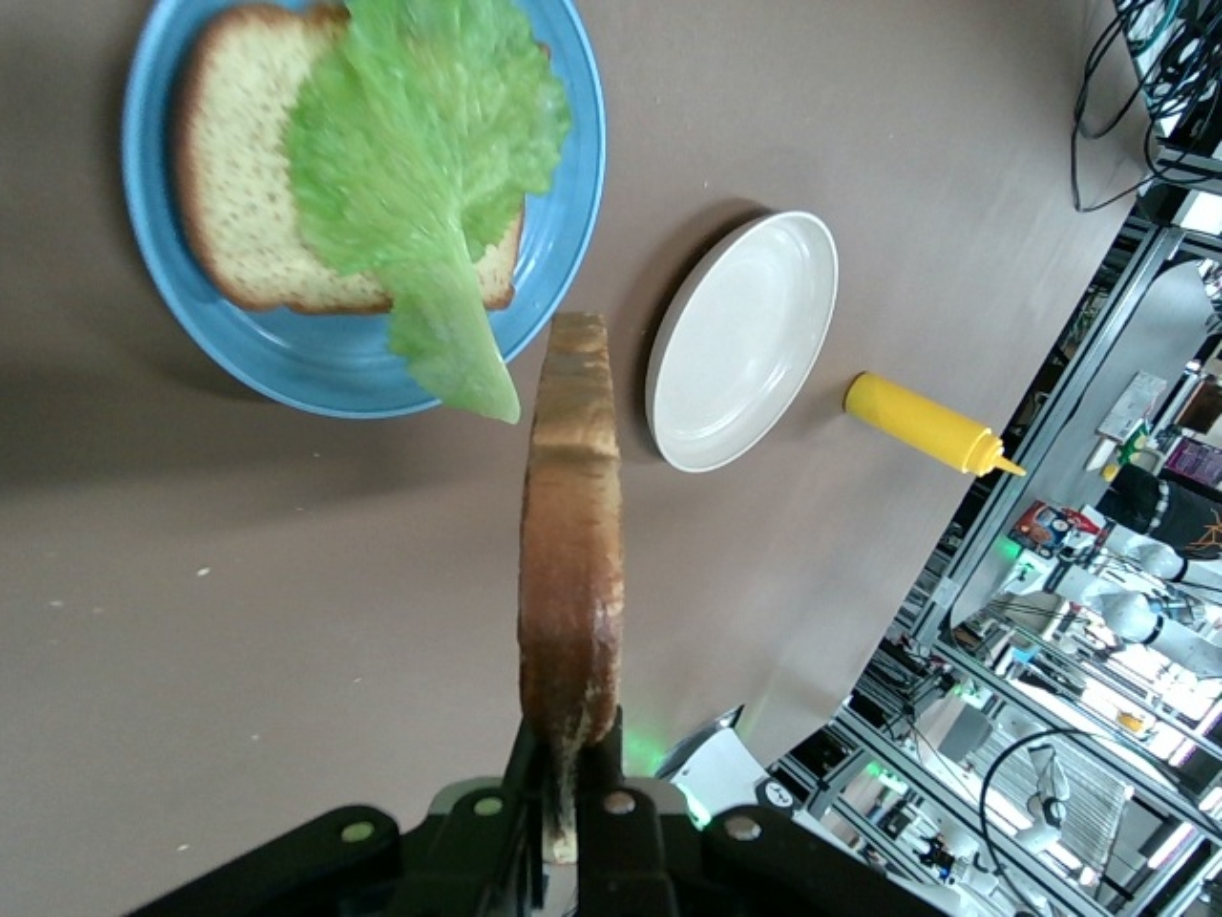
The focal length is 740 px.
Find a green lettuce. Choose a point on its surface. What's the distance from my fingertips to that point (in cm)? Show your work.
Where the fingertips would meet: pixel (571, 746), depth: about 16.4 cm
Green lettuce: pixel (430, 119), depth: about 26.8 cm
Forward = object depth - fingertip depth = 26.8 - 16.4 = 10.4 cm
Right of the fingertips: about -5.8 cm
Down from the fingertips: about -18.9 cm
Total distance = sqrt(forward^2 + right^2 + down^2) = sqrt(10.4^2 + (-5.8)^2 + (-18.9)^2) = 22.3 cm
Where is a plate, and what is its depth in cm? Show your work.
Location: (749, 316)
Edges: (670, 463), (809, 215)
Size in the image = sqrt((809 - 670)^2 + (463 - 215)^2) = 284 px
Real size: about 19.8 cm
Depth = focal length * real size / size in the image = 740 * 19.8 / 284 = 51.6 cm
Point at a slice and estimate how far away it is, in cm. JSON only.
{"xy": [256, 52], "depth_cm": 23.5}
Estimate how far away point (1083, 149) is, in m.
0.91
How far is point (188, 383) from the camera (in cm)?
29.2
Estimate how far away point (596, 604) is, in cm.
11.5
